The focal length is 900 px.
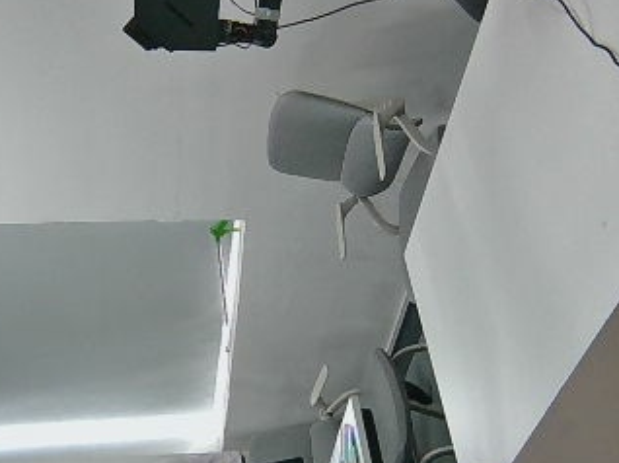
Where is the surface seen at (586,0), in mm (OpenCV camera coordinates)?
(334, -278, 1121)

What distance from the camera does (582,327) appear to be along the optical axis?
44.70 inches

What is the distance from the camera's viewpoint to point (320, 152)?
2.806 m

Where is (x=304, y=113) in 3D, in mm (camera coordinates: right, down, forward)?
(-16, -346, 2665)

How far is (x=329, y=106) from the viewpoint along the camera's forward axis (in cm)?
264.4

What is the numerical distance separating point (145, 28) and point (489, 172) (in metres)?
0.567

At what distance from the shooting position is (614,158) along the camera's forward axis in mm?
1063

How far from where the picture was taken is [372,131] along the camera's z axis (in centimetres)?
259.9

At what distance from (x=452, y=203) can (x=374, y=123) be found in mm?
1013

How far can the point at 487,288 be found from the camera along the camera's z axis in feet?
4.695

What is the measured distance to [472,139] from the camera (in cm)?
149.1

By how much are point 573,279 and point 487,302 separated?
279mm

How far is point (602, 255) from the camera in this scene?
109.3 cm

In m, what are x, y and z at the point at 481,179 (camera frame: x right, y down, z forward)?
(0.271, -0.081, 1.446)

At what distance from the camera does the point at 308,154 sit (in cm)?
281.7
